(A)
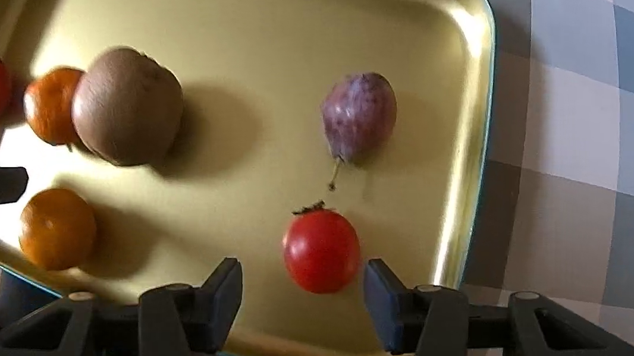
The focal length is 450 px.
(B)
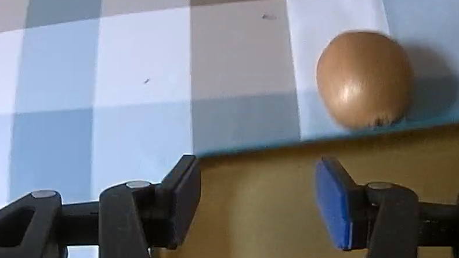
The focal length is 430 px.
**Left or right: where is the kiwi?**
right

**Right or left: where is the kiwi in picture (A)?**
left

